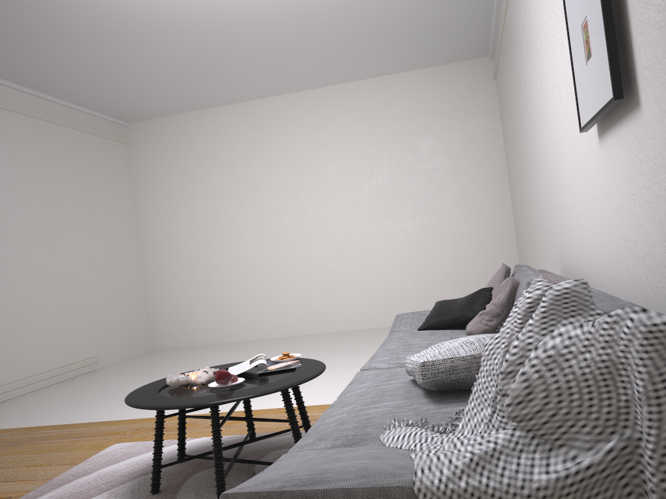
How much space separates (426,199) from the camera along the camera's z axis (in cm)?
733

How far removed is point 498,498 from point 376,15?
517 cm

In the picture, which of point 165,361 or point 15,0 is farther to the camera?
point 165,361

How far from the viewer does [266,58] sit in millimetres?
6250

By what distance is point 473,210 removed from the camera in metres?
7.22

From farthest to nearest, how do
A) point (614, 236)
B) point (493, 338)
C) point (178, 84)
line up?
point (178, 84) → point (614, 236) → point (493, 338)

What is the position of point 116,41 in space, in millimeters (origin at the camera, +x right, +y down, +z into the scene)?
(-2223, -1936, 5351)

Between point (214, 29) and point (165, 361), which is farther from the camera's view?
point (165, 361)

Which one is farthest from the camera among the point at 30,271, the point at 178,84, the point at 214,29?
the point at 178,84

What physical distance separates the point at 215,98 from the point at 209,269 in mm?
2291

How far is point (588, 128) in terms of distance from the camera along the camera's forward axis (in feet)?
7.56

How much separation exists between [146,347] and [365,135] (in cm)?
414

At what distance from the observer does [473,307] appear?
333 centimetres

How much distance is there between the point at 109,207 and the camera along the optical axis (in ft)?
24.6

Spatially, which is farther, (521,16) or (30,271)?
(30,271)

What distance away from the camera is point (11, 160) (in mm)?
5951

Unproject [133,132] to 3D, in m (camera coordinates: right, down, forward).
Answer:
(-3.13, -1.65, 8.10)

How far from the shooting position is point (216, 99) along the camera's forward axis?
24.7 ft

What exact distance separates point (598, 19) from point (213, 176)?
21.6 feet

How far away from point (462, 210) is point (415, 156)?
2.99ft

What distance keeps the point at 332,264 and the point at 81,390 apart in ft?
10.8

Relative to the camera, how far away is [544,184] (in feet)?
13.5

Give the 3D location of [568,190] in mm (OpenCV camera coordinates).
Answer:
(1182, -335, 3212)
